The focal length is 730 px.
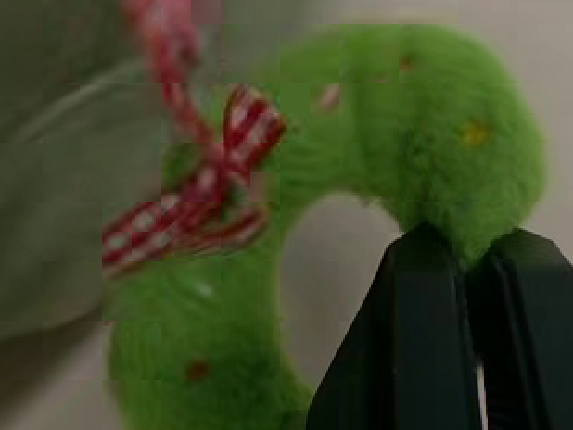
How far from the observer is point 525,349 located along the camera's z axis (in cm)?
6.9

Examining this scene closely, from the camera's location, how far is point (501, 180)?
0.090 metres

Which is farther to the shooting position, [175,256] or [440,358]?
[175,256]

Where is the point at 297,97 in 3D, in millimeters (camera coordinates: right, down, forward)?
(2, -16, 102)

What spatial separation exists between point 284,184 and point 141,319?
0.085 ft

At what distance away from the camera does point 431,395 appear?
6.5 centimetres

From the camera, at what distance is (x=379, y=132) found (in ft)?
0.325

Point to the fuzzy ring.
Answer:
[418, 126]

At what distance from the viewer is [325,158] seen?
0.101 metres

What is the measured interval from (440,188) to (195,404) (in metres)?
0.042

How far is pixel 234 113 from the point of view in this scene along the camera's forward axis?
98 millimetres

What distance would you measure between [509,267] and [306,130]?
0.115 feet

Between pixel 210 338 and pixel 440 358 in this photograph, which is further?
pixel 210 338

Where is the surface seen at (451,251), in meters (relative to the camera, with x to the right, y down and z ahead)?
(0.020, 0.004, 0.086)

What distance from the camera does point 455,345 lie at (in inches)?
2.72

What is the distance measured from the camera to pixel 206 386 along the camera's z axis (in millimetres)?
98

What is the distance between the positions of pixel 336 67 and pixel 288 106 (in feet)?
0.033
